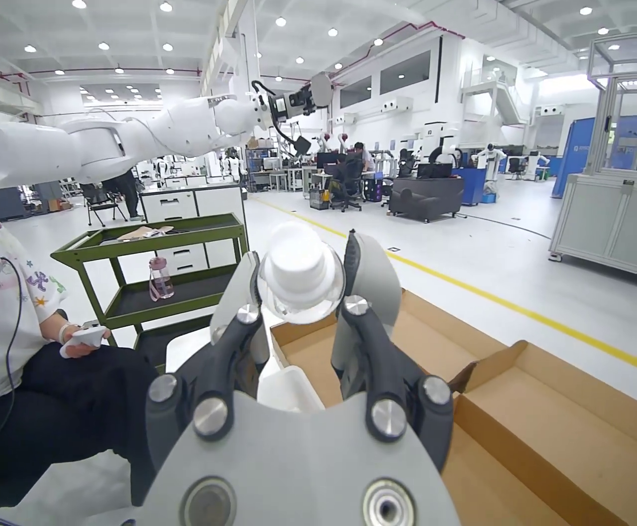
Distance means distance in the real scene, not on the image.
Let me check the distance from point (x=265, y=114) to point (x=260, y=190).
about 628.9 cm
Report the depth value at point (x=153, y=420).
about 6.2 cm
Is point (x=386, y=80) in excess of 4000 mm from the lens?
yep
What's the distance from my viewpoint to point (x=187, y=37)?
about 443.1 cm
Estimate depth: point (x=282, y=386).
about 43.3 cm
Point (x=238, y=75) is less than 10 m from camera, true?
yep
